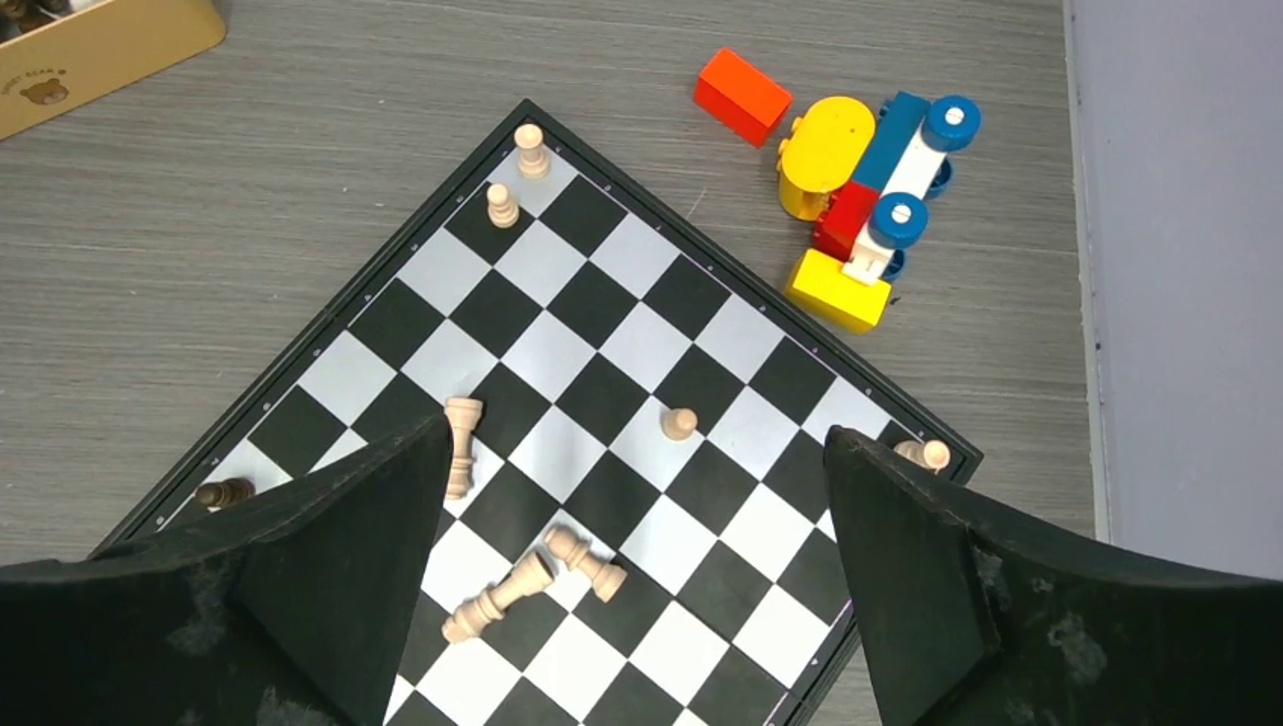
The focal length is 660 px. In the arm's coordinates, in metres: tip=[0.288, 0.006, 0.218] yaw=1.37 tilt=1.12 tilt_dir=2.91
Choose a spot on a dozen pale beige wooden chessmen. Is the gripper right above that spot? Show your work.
Dozen pale beige wooden chessmen: pixel (465, 415)
Where the gripper would land: (616, 483)
Gap right in the image ≈ -0.073 m
Gap up in the image ≈ 0.031 m
Image right, in the arm's axes = (cos(yaw), sin(yaw)) = (cos(1.37), sin(1.37)) = (0.199, 0.980)
Image up, in the arm's axes = (-sin(yaw), cos(yaw)) = (-0.980, 0.199)
Move = gap right × image right + gap up × image up = -0.073 × (0.199, 0.980) + 0.031 × (-0.980, 0.199) = (-0.045, -0.065) m
Target = tip + move = (0.288, 0.006) + (-0.045, -0.065) = (0.243, -0.059) m
Length of the move = √((-0.045)² + (-0.065)²) = 0.079 m
Lined up (within 0.02 m)? 0.079 ≥ 0.02, so no
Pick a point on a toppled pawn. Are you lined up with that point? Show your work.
Toppled pawn: pixel (568, 548)
Where the gripper would land: (616, 483)
Gap right in the image ≈ -0.022 m
Gap up in the image ≈ -0.031 m
Image right, in the arm's axes = (cos(yaw), sin(yaw)) = (cos(1.37), sin(1.37)) = (0.199, 0.980)
Image up, in the arm's axes = (-sin(yaw), cos(yaw)) = (-0.980, 0.199)
Move = gap right × image right + gap up × image up = -0.022 × (0.199, 0.980) + (-0.031) × (-0.980, 0.199) = (0.026, -0.028) m
Target = tip + move = (0.288, 0.006) + (0.026, -0.028) = (0.314, -0.022) m
Length of the move = √(0.026² + (-0.028)²) = 0.038 m
Lined up (within 0.02 m)? 0.038 ≥ 0.02, so no
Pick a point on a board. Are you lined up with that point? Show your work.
Board: pixel (581, 316)
Where the gripper would land: (616, 483)
Gap right in the image ≈ -0.018 m
Gap up in the image ≈ 0.085 m
Image right, in the arm's axes = (cos(yaw), sin(yaw)) = (cos(1.37), sin(1.37)) = (0.199, 0.980)
Image up, in the arm's axes = (-sin(yaw), cos(yaw)) = (-0.980, 0.199)
Move = gap right × image right + gap up × image up = -0.018 × (0.199, 0.980) + 0.085 × (-0.980, 0.199) = (-0.087, -0.001) m
Target = tip + move = (0.288, 0.006) + (-0.087, -0.001) = (0.201, 0.005) m
Length of the move = √((-0.087)² + (-0.001)²) = 0.087 m
Lined up (within 0.02 m)? 0.087 ≥ 0.02, so no
